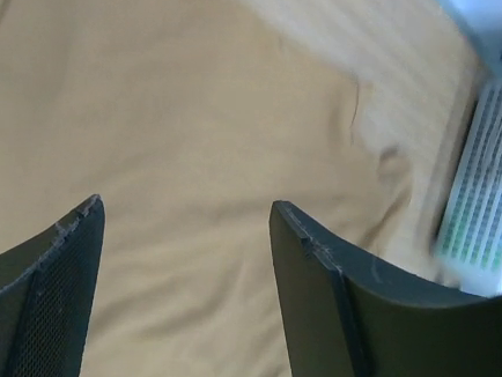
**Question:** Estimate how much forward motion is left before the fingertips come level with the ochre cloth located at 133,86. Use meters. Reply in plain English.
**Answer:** The gripper's remaining advance to be level with the ochre cloth located at 133,86 is 0.148 m.

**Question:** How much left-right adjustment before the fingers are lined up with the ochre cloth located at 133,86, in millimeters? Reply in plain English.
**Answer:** With respect to the gripper tips, the lateral displacement of the ochre cloth located at 133,86 is 40 mm to the left.

